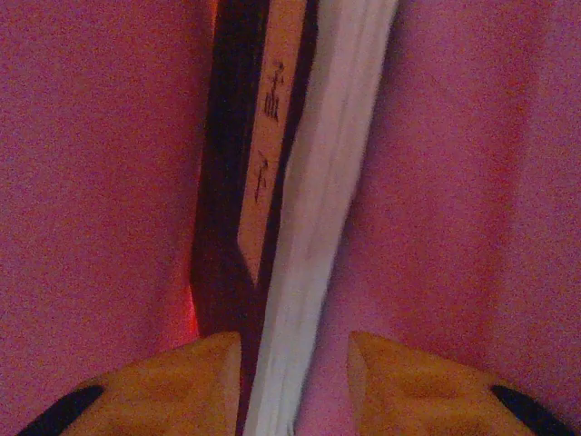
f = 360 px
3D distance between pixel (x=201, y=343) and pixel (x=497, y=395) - 6.1 cm
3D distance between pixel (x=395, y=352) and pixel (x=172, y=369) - 4.7 cm
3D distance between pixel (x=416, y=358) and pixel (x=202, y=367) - 4.4 cm
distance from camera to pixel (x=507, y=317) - 6.8 cm
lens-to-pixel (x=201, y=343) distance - 8.2 cm
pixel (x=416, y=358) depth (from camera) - 7.4 cm
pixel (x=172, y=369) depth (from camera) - 7.1 cm
